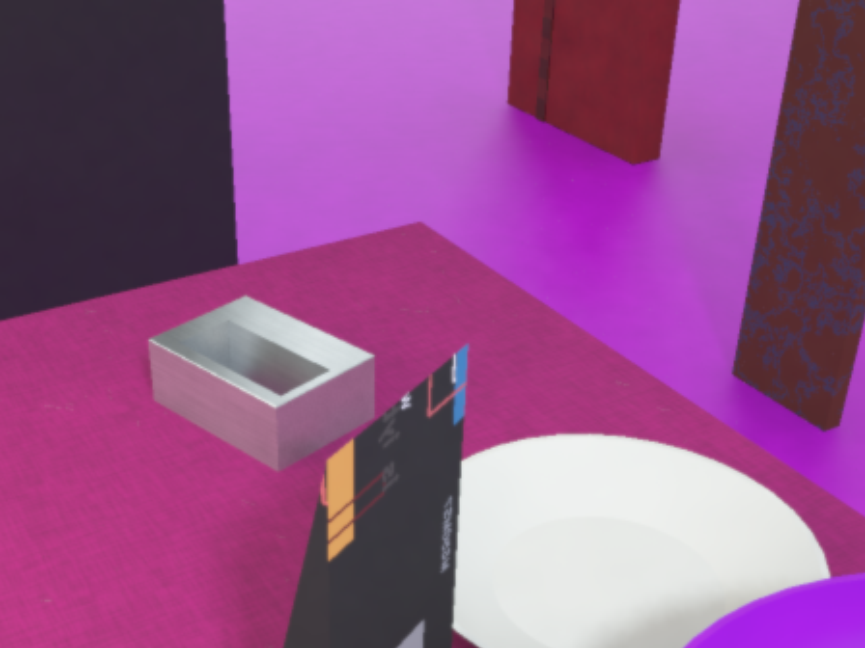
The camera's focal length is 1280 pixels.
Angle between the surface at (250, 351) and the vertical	0 degrees
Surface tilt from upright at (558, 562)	90 degrees
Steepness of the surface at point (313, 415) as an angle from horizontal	90 degrees
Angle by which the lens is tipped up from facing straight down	62 degrees
